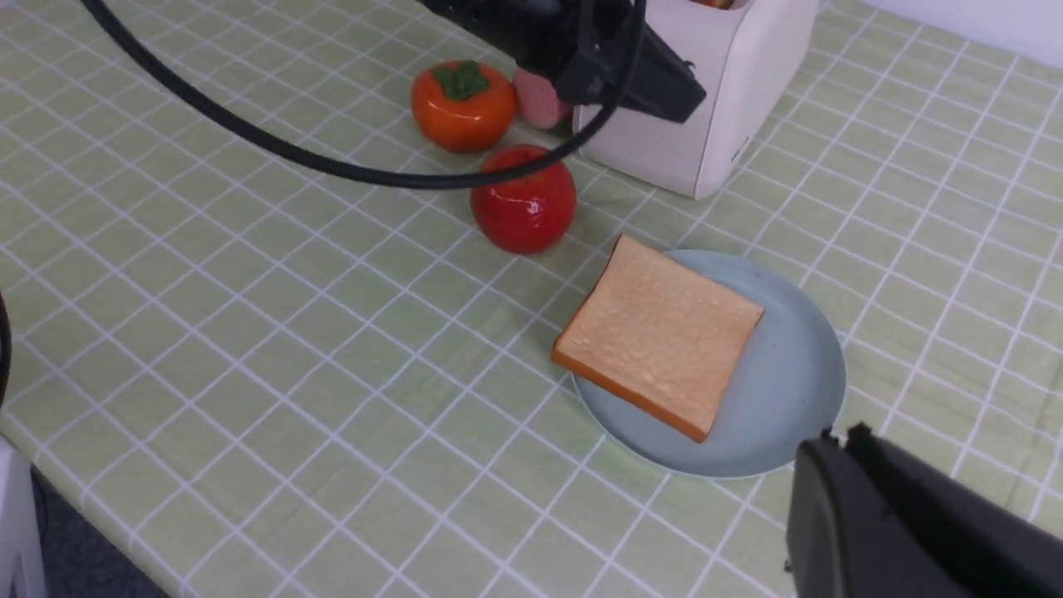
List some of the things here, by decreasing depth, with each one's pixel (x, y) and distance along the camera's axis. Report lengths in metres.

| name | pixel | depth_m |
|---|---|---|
| red apple | [527, 215] | 0.552 |
| light blue plate | [788, 384] | 0.522 |
| bread slice | [666, 339] | 0.497 |

